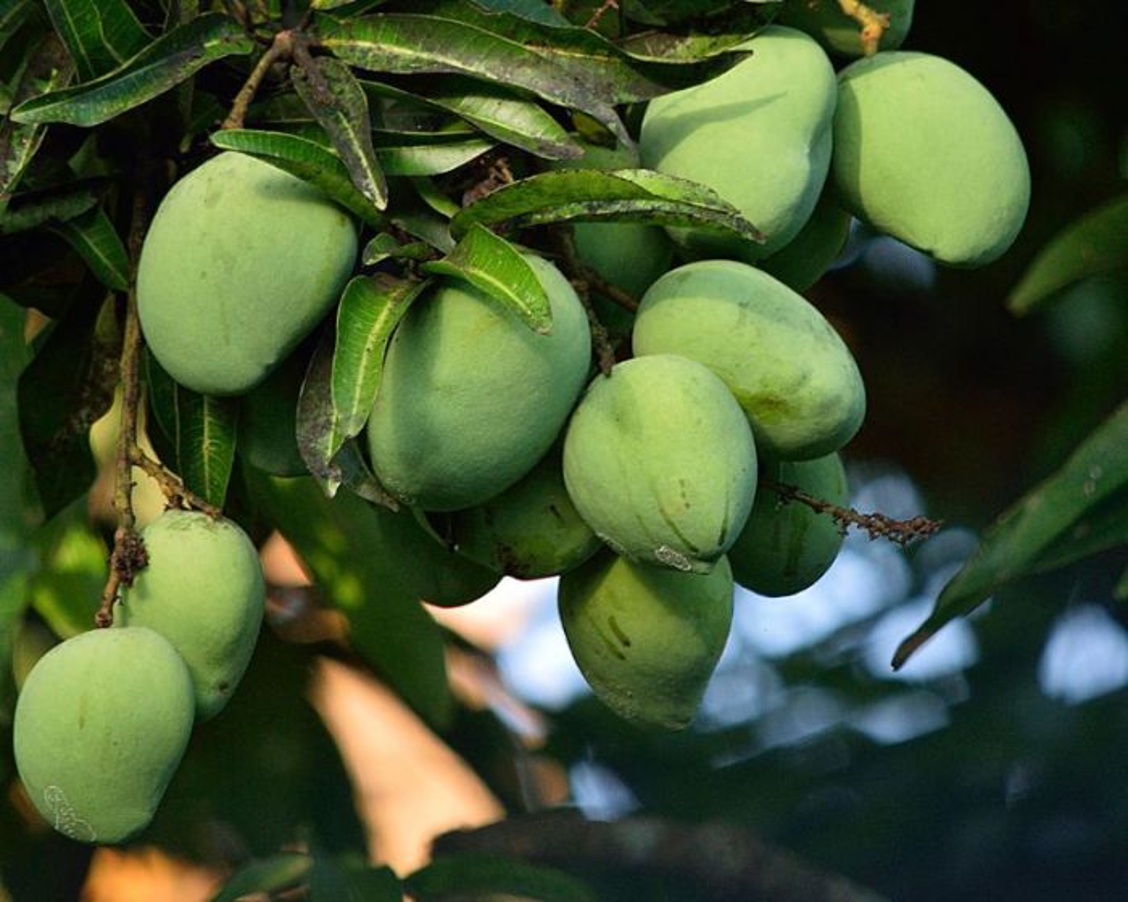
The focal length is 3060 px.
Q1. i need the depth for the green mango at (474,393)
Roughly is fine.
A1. Looks like 115 cm.

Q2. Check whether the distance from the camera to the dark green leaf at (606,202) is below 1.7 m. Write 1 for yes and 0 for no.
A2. 1

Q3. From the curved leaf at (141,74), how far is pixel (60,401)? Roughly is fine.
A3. It comes to 21 cm.

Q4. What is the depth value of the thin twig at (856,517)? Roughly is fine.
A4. About 124 cm.

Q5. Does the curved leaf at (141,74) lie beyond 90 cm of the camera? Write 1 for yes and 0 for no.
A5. 1

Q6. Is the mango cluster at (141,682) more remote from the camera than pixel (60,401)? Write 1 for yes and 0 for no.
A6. 0

